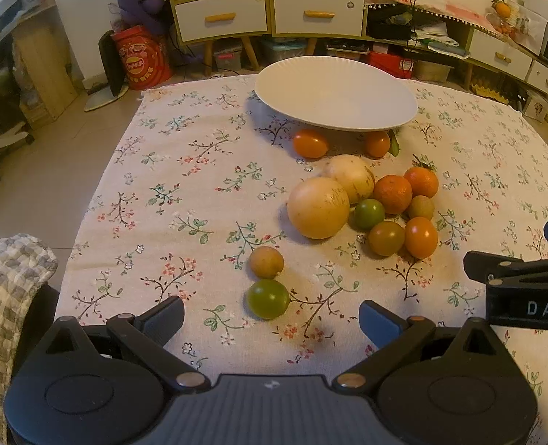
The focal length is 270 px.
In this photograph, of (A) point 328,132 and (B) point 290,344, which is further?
(A) point 328,132

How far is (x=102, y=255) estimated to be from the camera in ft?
0.735

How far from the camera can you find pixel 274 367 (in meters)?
0.168

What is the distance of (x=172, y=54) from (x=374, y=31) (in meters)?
0.935

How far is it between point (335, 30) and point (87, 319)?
119.9cm

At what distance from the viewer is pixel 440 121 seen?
32.9 centimetres

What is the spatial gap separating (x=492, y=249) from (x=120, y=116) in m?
1.305

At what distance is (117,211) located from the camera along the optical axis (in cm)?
25.4

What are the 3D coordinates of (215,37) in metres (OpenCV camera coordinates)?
(-0.238, -0.771, 0.923)

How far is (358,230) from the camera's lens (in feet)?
0.763

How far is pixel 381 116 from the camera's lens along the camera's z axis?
11.97 inches

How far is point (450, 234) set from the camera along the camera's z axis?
0.725 ft

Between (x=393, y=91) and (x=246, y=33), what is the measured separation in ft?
2.895

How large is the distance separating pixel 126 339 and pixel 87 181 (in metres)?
0.962

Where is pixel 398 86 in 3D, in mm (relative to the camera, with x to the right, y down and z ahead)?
(174, -193, 321)

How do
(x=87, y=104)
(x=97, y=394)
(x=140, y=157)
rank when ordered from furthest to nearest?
(x=87, y=104)
(x=140, y=157)
(x=97, y=394)

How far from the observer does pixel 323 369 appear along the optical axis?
165 millimetres

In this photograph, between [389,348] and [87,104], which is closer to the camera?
[389,348]

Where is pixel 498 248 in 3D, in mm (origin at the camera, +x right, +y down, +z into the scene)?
(227, 23, 205)

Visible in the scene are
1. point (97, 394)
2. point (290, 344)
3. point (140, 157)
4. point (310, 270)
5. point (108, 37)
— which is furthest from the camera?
point (108, 37)

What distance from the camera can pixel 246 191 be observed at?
0.861ft

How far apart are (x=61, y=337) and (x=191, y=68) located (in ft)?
4.398

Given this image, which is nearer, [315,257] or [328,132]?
[315,257]
